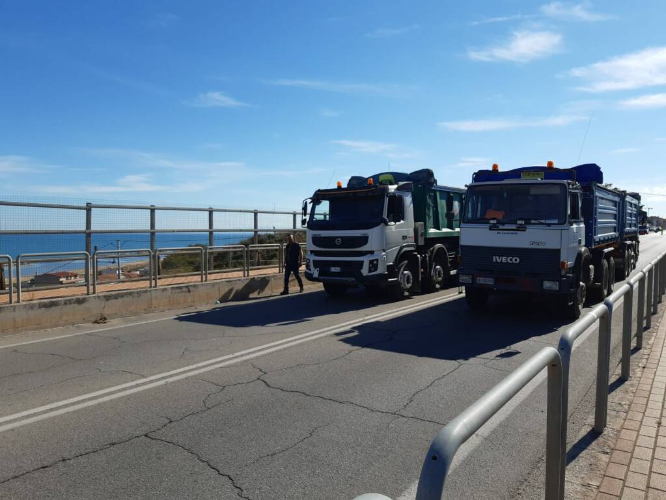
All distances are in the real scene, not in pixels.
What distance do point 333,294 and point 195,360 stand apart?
760 cm

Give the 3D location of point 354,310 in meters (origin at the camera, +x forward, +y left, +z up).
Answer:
(12.23, -0.49, -1.37)

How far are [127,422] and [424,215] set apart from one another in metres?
10.9

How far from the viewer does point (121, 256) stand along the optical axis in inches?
496

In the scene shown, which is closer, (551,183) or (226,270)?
(551,183)

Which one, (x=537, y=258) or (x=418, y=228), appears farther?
(x=418, y=228)

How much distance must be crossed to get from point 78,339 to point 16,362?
5.63 feet

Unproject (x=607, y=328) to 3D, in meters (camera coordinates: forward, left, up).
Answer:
(4.60, -2.35, -0.67)

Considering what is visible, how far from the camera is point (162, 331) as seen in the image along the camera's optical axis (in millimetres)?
9953

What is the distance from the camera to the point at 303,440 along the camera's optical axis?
466 centimetres

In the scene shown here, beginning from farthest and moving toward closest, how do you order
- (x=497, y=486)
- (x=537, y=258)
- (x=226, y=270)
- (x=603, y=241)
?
(x=226, y=270)
(x=603, y=241)
(x=537, y=258)
(x=497, y=486)

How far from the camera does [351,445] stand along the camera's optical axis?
179 inches

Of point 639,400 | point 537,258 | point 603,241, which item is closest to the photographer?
point 639,400

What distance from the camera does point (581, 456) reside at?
4254 millimetres

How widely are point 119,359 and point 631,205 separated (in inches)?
672

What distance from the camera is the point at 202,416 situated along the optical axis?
5230mm

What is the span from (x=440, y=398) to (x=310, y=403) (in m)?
1.42

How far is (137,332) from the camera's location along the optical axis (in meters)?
9.85

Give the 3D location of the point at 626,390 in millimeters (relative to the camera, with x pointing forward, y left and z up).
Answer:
(5824, -3187, -1523)

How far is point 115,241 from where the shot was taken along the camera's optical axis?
500 inches

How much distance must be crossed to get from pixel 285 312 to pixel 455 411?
705 centimetres

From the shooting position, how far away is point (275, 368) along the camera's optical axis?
7.02m

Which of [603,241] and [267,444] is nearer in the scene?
[267,444]
